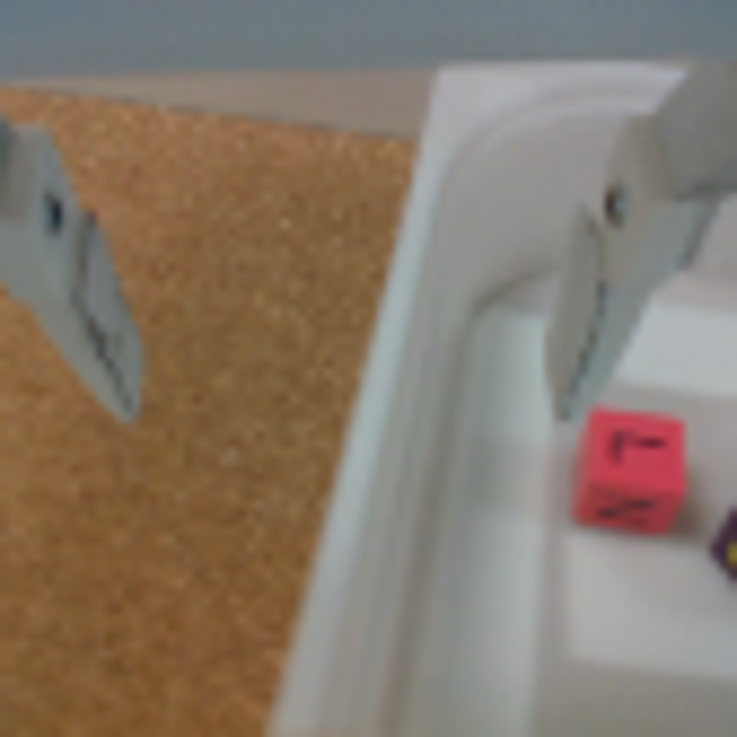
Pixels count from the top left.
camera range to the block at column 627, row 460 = 13.6 inches
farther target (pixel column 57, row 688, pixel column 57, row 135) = pixel column 57, row 135
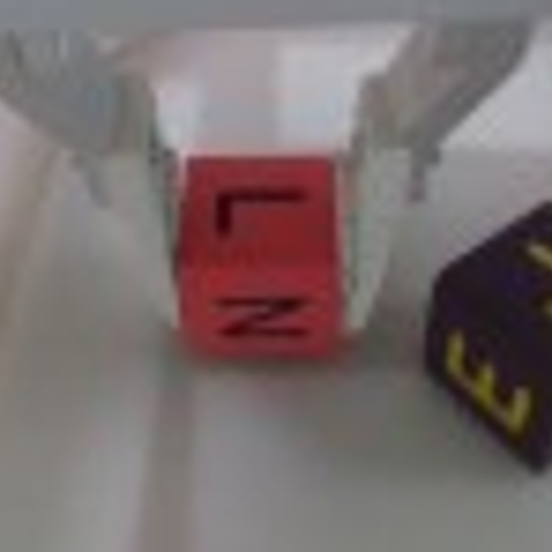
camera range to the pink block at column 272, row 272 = 6.3 inches
